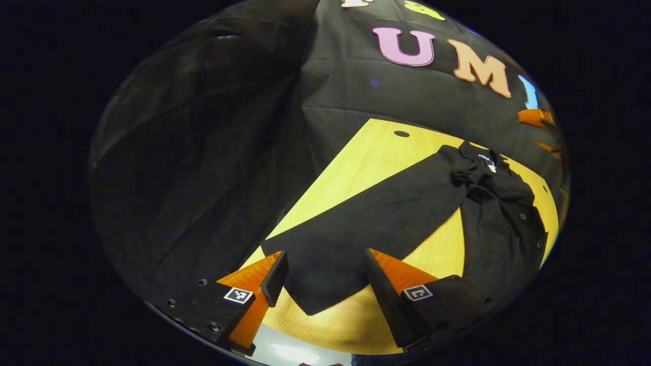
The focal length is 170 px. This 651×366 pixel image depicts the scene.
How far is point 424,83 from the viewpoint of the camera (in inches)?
18.52

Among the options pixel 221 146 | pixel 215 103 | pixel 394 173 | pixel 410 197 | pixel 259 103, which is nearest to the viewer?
pixel 410 197

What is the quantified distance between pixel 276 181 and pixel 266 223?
0.231 metres

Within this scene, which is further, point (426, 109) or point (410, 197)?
point (426, 109)

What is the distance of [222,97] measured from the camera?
338 millimetres

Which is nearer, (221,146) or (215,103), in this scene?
(215,103)

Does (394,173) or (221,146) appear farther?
(221,146)

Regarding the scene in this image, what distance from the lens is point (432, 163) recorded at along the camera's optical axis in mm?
295

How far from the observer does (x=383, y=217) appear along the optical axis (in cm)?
20.0

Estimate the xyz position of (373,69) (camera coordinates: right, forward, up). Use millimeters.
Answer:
(225, 548, 614)

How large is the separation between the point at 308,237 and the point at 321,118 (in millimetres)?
770

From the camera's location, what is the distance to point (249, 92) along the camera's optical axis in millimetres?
427

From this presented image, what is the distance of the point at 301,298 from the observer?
12.0cm

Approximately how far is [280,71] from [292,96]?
172 millimetres

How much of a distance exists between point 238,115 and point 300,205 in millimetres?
437

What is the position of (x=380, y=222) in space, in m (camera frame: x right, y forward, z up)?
(0.070, 0.193, -0.056)

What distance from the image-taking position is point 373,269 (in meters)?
0.108

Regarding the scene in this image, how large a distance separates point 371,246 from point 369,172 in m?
0.159

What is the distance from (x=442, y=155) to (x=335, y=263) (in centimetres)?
37.1

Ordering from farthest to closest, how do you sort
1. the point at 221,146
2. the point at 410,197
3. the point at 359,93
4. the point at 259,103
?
1. the point at 359,93
2. the point at 259,103
3. the point at 221,146
4. the point at 410,197

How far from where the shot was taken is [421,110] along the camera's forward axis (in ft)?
1.843

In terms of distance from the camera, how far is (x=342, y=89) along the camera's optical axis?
26.09 inches

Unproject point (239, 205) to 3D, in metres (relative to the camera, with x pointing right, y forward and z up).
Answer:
(-0.320, 0.534, -0.087)
